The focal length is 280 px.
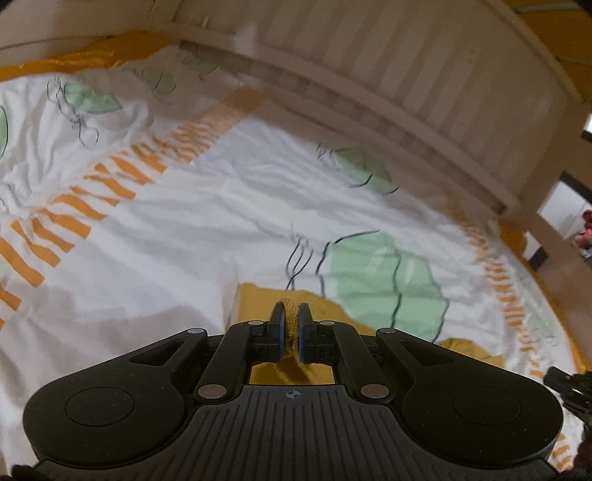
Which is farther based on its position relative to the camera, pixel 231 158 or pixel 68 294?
pixel 231 158

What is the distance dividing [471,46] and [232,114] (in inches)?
38.75

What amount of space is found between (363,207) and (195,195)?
33.1 cm

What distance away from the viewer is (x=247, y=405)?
5.6 cm

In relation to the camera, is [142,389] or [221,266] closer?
[142,389]

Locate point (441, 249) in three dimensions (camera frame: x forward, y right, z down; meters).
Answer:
(0.548, 0.328, 0.005)

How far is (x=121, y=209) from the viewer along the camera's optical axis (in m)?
0.265

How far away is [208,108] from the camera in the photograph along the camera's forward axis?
0.609 meters

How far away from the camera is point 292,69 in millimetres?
851

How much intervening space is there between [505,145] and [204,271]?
51.65 inches

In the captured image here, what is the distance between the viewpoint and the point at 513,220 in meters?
1.017

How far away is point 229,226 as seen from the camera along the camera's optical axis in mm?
330

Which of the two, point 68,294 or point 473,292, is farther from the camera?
point 473,292

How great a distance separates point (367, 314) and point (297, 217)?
0.567 ft

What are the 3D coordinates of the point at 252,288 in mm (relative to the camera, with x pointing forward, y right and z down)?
(264, -40, 40)

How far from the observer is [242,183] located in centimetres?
40.4

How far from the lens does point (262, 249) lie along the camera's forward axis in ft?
1.058

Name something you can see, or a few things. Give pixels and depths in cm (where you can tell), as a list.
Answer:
- small mustard-yellow garment [255, 302]: 25.3 cm
- white bed sheet [207, 237]: 29.6 cm
- cream slatted bed rail [407, 96]: 88.2 cm
- doorway [566, 207]
